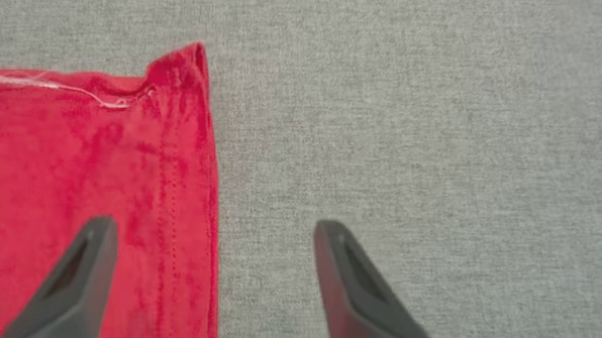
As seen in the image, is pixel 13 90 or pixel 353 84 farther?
pixel 353 84

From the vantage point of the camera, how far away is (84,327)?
7.5 centimetres

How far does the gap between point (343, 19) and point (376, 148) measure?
0.062 meters

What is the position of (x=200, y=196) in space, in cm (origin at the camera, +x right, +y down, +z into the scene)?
(-3.5, 1.0, 17.2)

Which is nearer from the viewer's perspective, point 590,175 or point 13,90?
point 13,90

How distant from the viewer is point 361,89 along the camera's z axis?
0.682ft

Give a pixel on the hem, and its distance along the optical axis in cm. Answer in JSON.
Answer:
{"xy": [198, 249], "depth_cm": 16.7}

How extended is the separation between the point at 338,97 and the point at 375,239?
0.059 meters

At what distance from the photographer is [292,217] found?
18.1 cm

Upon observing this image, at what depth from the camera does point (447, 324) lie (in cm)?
17.7

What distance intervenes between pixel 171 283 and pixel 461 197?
0.109 metres

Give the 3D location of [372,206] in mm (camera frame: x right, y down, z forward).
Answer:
(25, 14, 188)

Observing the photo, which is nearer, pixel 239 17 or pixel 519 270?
pixel 519 270

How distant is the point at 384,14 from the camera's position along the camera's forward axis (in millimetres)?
227

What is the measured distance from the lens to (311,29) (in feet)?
0.714

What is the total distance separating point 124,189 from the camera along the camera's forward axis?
0.556 ft

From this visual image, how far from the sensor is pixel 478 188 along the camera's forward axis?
19.8 cm

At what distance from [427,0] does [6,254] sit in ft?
0.663
